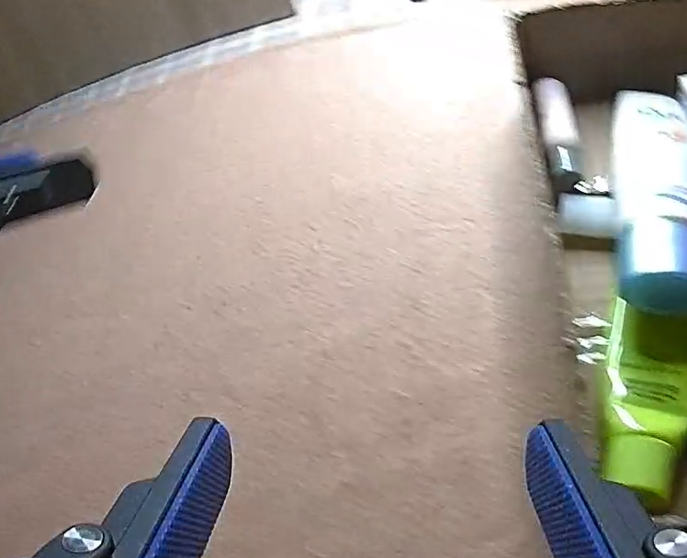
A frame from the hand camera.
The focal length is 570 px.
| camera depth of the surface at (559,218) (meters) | 0.257 |
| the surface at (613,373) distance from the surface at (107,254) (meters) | 0.322 |
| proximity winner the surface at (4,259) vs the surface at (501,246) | surface at (501,246) |
